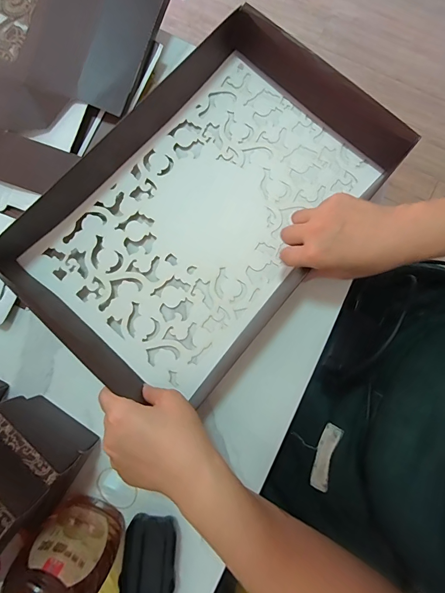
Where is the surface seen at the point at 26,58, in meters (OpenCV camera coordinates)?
(-0.232, -0.282, 0.378)

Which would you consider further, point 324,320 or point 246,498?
point 324,320

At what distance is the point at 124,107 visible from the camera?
1.301ft

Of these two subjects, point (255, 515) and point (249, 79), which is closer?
point (255, 515)

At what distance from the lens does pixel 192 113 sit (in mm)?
422

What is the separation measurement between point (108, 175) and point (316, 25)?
1180 mm

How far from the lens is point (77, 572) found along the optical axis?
0.314 metres

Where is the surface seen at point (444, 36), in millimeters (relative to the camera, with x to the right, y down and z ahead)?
(803, -942, 1150)

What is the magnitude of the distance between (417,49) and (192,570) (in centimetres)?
157.9

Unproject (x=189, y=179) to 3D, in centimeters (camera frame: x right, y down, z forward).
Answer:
(-4.2, -14.8, 42.0)

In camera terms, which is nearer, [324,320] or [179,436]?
[179,436]

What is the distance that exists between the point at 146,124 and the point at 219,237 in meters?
0.162

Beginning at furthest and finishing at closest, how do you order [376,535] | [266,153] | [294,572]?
[266,153] > [376,535] > [294,572]

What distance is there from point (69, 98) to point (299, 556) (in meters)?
0.499

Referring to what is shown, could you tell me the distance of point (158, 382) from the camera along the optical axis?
0.410 meters

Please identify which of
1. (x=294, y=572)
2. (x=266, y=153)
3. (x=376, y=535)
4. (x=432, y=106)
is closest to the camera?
(x=294, y=572)

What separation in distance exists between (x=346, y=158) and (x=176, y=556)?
48.0cm

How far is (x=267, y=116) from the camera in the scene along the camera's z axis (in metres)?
0.423

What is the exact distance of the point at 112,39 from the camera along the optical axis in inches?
15.09

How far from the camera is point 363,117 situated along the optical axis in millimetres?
377

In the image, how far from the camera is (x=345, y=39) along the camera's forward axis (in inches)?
44.46

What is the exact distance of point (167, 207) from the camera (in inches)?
16.44

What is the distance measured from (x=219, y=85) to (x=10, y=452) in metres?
0.460
